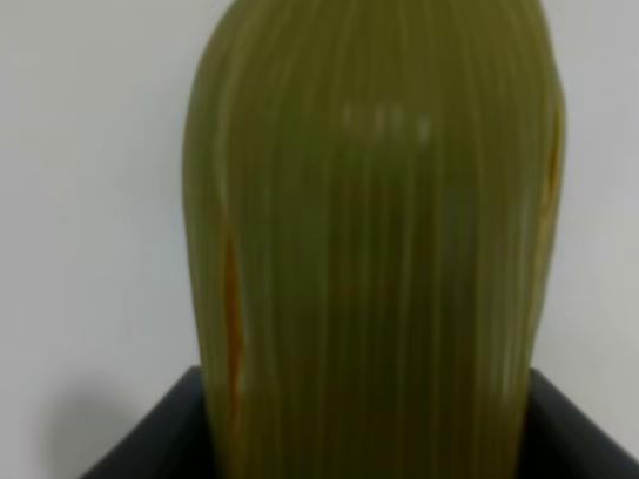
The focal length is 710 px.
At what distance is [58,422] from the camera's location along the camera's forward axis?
0.36 meters

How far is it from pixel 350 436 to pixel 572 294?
0.22 m

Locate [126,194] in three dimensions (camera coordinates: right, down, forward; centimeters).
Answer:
(-9.6, -2.2, 36.0)

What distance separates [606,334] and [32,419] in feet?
0.90

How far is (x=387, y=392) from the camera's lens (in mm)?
86

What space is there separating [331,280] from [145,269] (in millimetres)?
282

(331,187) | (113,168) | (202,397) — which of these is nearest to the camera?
(331,187)

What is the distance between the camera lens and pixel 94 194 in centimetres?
36.6

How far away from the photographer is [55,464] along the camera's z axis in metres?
0.36

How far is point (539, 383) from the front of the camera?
0.355ft

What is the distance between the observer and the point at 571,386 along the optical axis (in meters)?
0.28

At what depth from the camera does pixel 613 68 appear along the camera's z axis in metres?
0.29

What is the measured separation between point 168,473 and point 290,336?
22 millimetres

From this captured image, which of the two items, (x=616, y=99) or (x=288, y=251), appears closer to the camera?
(x=288, y=251)

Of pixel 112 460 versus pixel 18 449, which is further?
pixel 18 449

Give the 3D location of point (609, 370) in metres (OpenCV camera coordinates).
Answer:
(0.113, 0.051, 0.278)

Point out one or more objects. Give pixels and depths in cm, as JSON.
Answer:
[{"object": "green husk", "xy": [376, 256], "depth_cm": 8.3}]

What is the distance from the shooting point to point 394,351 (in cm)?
8.5
